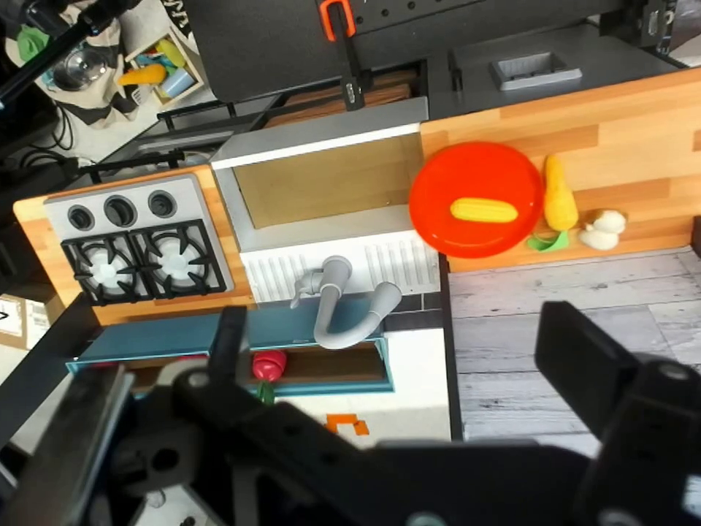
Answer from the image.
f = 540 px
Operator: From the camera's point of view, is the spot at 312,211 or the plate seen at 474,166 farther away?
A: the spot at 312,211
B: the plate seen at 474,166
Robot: A: the spot at 312,211
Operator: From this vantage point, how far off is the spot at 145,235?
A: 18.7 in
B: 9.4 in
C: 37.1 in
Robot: C: 37.1 in
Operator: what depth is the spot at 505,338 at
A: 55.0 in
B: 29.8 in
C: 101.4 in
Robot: B: 29.8 in
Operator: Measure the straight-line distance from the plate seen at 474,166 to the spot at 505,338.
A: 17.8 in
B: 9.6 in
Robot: B: 9.6 in
